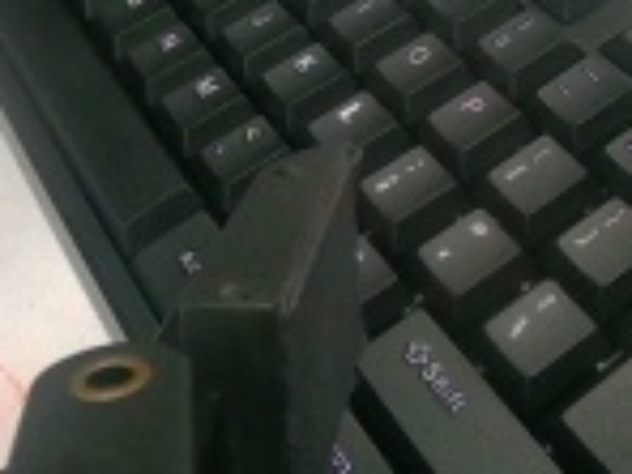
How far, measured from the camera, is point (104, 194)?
188 mm

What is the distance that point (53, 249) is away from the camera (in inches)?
8.13

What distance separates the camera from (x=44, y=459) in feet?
0.214

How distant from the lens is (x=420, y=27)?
19.8cm

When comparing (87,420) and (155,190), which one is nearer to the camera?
(87,420)

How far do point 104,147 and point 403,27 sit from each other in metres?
0.065

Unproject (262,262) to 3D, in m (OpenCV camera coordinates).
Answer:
(-0.004, 0.002, 0.080)

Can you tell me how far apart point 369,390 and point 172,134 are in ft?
0.244

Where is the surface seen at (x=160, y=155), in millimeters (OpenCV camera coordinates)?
(-30, -16, 189)

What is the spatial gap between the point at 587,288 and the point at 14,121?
13.2cm

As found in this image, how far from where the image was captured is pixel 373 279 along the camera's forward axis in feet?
0.516

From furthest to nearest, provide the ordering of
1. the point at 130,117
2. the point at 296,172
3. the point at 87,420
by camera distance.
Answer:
the point at 130,117 → the point at 296,172 → the point at 87,420

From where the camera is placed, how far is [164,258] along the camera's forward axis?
174 mm

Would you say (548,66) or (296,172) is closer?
(296,172)

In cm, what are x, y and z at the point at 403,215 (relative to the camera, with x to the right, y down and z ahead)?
(1.6, -0.4, 16.2)

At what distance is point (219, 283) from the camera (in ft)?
0.255

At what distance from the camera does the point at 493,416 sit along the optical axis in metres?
0.138

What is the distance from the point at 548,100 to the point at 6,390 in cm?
11.6

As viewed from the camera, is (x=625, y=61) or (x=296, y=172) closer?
(x=296, y=172)

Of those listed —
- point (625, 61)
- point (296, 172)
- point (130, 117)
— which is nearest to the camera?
point (296, 172)

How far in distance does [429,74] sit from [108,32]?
78mm

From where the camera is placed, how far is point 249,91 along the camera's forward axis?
0.653ft
